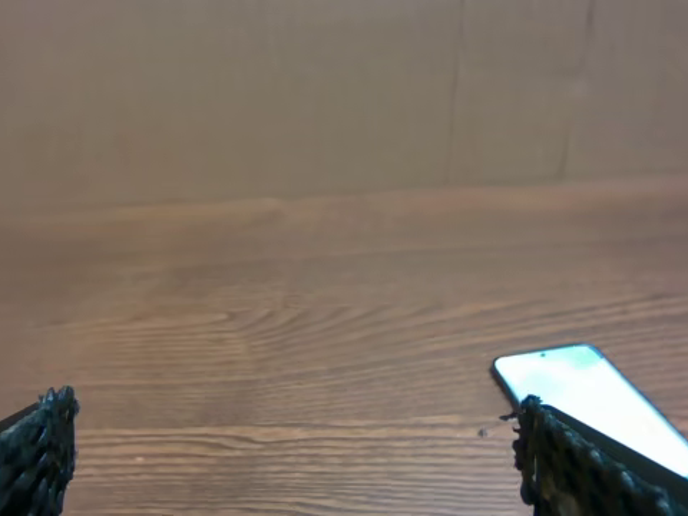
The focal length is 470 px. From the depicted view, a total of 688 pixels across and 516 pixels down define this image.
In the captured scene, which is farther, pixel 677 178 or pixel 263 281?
pixel 677 178

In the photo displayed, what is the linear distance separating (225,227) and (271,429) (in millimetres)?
307

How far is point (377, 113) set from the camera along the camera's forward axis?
0.58 meters

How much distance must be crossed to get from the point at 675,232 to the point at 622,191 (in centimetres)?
10.6

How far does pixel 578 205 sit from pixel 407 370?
13.58 inches

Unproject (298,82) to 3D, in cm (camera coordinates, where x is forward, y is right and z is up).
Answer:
(55.2, -5.5, 20.9)

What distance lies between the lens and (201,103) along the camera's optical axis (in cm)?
55.5

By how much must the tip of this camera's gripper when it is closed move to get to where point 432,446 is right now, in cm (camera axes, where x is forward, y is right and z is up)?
(18.9, 6.2, -7.9)

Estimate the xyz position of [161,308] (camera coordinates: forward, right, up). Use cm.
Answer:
(40.8, -16.6, -4.6)

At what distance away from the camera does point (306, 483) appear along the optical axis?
0.26m

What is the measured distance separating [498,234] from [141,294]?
1.212ft

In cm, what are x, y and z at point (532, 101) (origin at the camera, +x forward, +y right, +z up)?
(58.3, 22.6, 18.9)

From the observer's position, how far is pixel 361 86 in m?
0.56

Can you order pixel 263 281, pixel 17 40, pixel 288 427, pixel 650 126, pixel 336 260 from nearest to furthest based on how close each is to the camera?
pixel 288 427, pixel 263 281, pixel 336 260, pixel 17 40, pixel 650 126

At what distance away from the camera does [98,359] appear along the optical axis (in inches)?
13.81

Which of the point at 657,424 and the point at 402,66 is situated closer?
the point at 657,424

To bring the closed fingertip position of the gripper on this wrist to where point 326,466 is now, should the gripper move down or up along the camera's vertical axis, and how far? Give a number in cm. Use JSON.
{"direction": "down", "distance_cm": 8.8}

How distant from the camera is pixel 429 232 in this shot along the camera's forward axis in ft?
1.69

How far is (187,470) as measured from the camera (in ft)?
0.88

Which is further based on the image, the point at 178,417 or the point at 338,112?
the point at 338,112

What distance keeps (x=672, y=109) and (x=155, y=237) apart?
0.64 metres

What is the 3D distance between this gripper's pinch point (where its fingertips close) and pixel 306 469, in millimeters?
197

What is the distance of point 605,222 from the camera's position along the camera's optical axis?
0.52 metres

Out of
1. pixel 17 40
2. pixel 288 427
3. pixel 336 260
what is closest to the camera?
pixel 288 427

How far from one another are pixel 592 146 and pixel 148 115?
559 mm

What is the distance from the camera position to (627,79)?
1.896 feet

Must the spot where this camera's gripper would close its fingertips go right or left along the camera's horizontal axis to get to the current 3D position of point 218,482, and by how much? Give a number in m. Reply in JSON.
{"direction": "left", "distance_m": 0.063}
